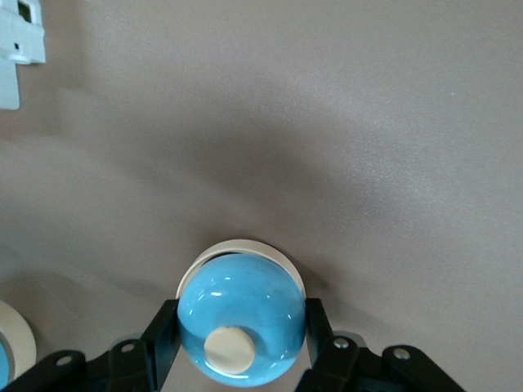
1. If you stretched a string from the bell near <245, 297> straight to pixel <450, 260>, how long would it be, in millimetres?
Somewhere around 104 mm.
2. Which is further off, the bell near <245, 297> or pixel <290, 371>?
Pixel <290, 371> is further away.
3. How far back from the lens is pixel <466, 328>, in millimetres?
Approximately 159 mm.
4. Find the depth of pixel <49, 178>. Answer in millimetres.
Close to 168 mm.
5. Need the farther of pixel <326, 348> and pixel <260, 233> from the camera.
It's pixel <260, 233>.
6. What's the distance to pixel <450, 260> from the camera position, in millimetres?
It's 155 mm away.
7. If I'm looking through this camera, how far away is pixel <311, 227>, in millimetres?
About 159 mm.
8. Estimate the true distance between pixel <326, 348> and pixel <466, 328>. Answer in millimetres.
I get 97 mm.
